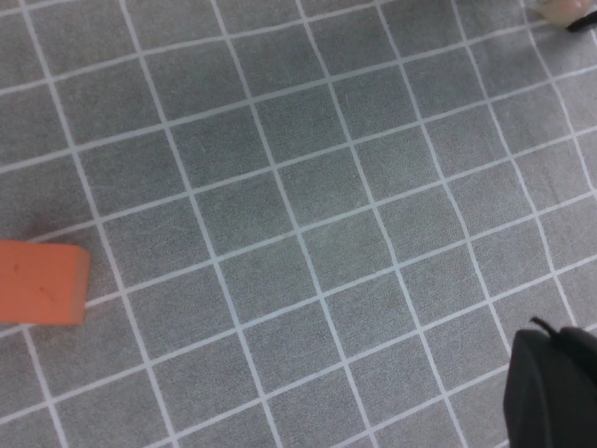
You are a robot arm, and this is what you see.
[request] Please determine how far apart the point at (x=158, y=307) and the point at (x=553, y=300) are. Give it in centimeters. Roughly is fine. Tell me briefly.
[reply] The distance of the point at (x=158, y=307) from the point at (x=553, y=300) is about 24 centimeters.
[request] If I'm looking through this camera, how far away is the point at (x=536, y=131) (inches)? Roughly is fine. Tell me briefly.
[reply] Seen from the camera, the point at (x=536, y=131) lies at a depth of 14 inches.
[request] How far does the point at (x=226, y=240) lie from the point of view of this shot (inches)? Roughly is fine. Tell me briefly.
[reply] The range from the camera to the point at (x=226, y=240) is 12 inches.
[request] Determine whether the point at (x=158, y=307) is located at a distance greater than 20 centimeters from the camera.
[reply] yes
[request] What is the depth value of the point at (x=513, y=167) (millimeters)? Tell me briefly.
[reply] From the lens, the point at (x=513, y=167) is about 348 millimeters away.
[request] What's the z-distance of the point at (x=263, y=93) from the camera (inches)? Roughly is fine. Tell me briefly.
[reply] From the lens, the point at (x=263, y=93) is about 13 inches away.
